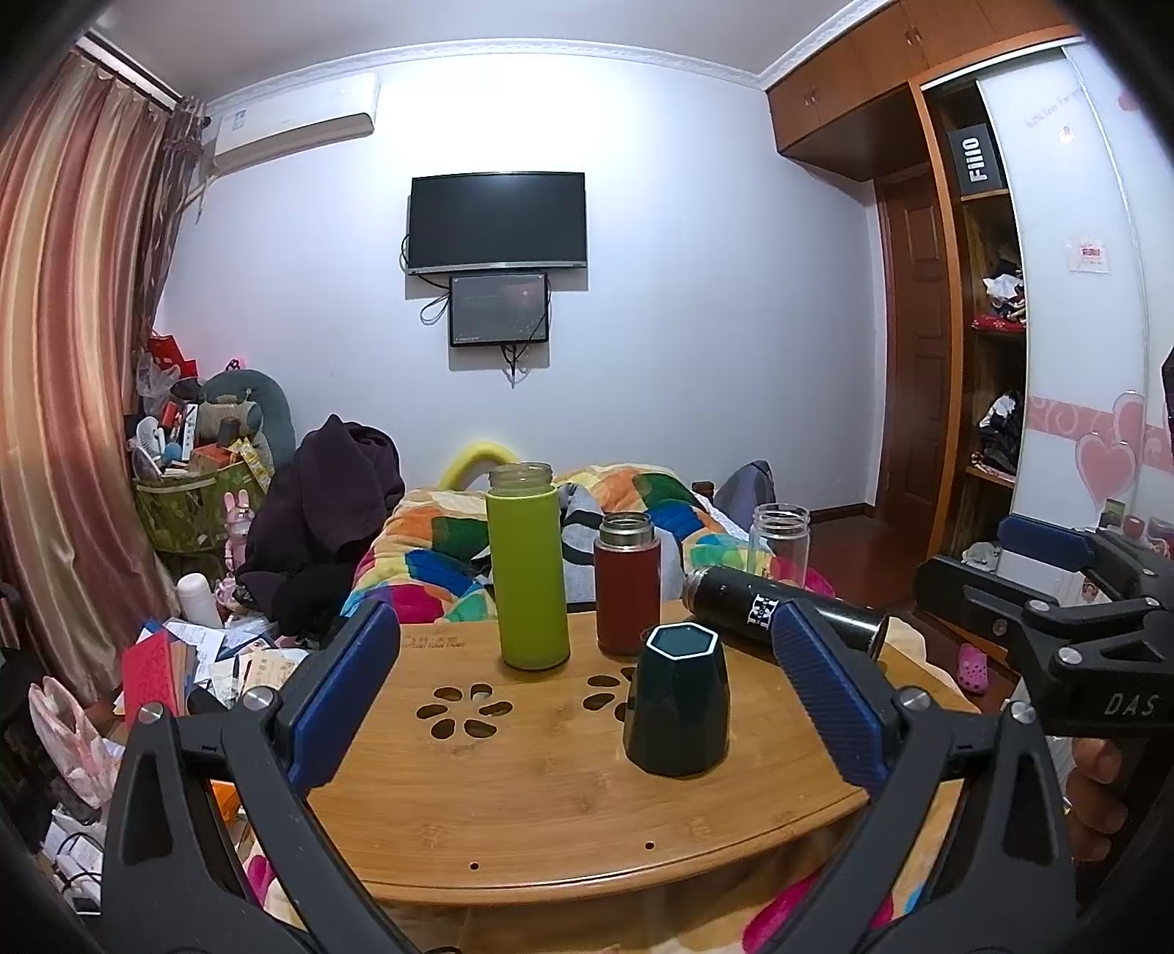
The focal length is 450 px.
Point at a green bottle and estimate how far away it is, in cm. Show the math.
Location: (523, 498)
Endpoints: (492, 569), (562, 564)
Size in the image = √((562 − 492)² + (569 − 564)²) = 70 px
Actual size ≈ 5.9 cm
Distance = focal length × actual size ÷ size in the image = 450 × 5.9 ÷ 70 = 37.9 cm
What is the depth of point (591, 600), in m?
0.601
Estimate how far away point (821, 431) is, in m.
2.237
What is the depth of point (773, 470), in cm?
222.1
